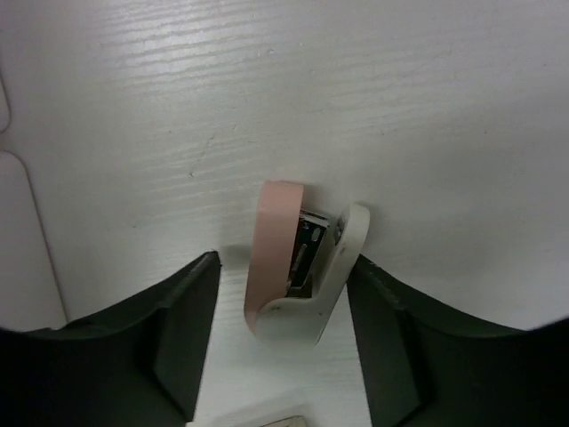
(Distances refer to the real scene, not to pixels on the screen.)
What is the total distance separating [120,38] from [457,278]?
0.172 metres

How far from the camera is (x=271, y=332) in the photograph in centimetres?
13.8

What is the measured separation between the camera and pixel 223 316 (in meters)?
0.167

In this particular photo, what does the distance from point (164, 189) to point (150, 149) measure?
0.058ft

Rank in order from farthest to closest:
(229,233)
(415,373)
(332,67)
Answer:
(229,233), (332,67), (415,373)

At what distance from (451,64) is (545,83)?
0.036 meters

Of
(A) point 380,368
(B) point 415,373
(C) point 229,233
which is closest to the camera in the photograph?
(B) point 415,373

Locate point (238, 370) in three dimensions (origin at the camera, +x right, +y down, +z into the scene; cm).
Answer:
(-2.1, 7.9, 17.5)

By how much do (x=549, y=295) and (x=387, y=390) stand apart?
114 millimetres

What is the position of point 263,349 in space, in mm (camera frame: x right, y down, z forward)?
(-9, 67, 171)

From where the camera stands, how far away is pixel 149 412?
0.250 ft

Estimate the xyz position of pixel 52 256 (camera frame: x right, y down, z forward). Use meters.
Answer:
(-0.108, 0.021, 0.163)

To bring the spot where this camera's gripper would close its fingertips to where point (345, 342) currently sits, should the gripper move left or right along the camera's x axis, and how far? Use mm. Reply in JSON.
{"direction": "right", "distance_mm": 31}

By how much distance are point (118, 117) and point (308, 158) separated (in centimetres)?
8.0

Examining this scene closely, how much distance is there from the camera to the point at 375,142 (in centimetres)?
14.1

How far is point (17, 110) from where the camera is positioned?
0.145 metres

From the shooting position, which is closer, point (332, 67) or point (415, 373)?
point (415, 373)

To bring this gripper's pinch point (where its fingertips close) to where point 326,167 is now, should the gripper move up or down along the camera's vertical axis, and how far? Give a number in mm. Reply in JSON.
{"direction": "up", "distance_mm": 39}

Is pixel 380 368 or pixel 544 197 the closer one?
pixel 380 368

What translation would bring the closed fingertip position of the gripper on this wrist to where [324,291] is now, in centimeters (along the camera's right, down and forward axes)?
(1.6, 0.9, -1.7)

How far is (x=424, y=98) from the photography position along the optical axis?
13.5 centimetres

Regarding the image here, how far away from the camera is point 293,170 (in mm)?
146

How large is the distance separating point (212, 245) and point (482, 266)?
0.120m

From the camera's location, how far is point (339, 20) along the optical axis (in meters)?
0.129

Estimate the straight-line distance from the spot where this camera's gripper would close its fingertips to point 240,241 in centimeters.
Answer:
2.1

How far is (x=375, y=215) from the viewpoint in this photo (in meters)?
0.149

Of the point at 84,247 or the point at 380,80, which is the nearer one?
the point at 380,80
